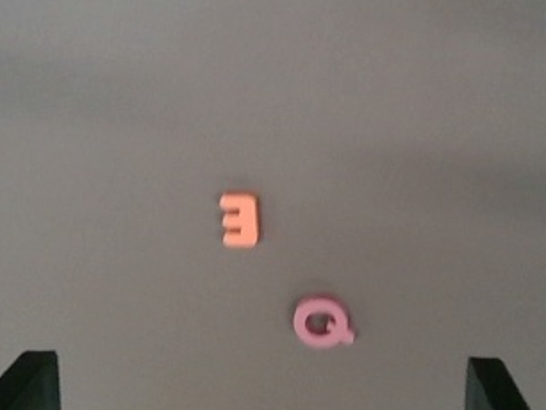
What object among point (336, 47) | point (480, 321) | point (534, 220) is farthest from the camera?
point (480, 321)

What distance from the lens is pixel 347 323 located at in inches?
16.83

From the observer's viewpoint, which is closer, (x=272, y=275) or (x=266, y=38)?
(x=266, y=38)

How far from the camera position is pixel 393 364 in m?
0.44

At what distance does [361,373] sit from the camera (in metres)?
0.45

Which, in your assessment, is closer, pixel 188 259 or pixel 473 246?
pixel 473 246

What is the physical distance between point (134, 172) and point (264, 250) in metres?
0.09

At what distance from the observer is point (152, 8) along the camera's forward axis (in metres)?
0.37

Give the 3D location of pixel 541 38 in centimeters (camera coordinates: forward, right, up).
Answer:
(35.2, 14.2, 8.8)

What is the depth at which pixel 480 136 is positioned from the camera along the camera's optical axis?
377mm

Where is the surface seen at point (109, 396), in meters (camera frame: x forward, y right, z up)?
(0.479, -0.107, -0.126)

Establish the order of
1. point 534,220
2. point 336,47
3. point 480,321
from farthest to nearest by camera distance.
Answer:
point 480,321, point 534,220, point 336,47

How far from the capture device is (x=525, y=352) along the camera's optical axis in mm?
426

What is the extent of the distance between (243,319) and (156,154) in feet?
0.39

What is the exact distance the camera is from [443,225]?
15.77 inches

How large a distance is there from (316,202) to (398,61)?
0.10m

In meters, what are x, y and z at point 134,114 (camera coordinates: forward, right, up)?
(0.399, -0.079, 0.052)

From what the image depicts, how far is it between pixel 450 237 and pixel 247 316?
13.4 centimetres

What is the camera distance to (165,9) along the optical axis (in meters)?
0.37

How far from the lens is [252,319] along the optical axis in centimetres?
44.2

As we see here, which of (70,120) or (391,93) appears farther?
(70,120)

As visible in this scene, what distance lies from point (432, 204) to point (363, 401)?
0.469 feet

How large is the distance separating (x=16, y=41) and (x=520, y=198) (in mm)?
299
